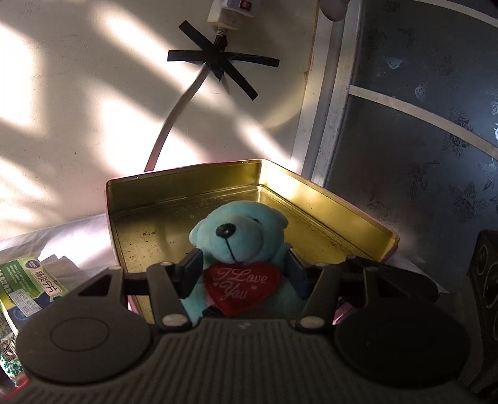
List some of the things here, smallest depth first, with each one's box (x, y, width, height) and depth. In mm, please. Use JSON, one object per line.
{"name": "white power strip", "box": [208, 0, 53, 30], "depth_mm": 271}
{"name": "gold metal tray", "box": [106, 160, 293, 112], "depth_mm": 348}

